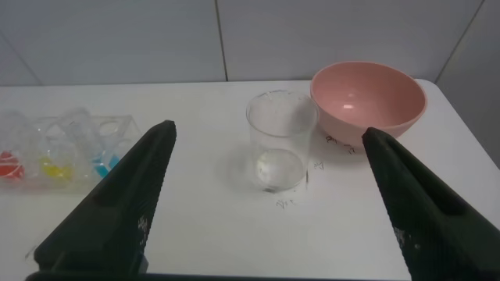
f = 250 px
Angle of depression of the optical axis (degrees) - 48 deg
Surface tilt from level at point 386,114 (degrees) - 38 deg
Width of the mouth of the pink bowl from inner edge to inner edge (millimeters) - 144 millimetres
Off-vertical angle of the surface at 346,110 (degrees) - 62 deg
